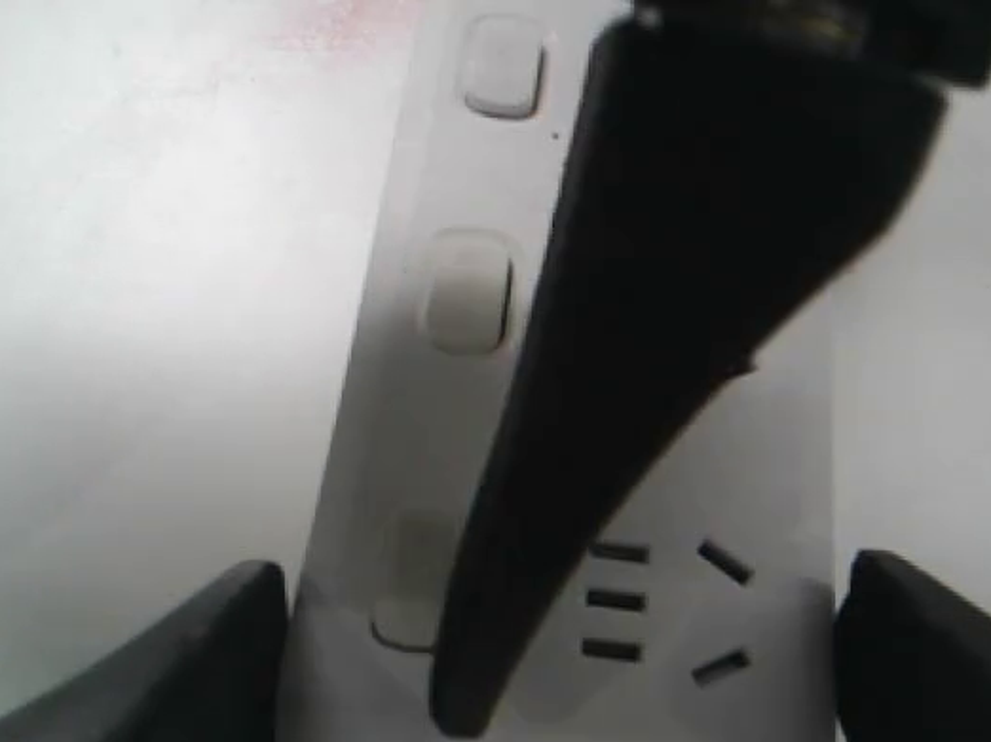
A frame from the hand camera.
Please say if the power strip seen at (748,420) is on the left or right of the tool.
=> right
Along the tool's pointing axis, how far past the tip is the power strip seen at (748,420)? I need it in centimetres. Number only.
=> 0.9
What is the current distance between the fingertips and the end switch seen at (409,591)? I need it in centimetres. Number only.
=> 2.5
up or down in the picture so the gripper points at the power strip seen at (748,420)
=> up
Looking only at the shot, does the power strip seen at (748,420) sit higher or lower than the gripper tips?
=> higher
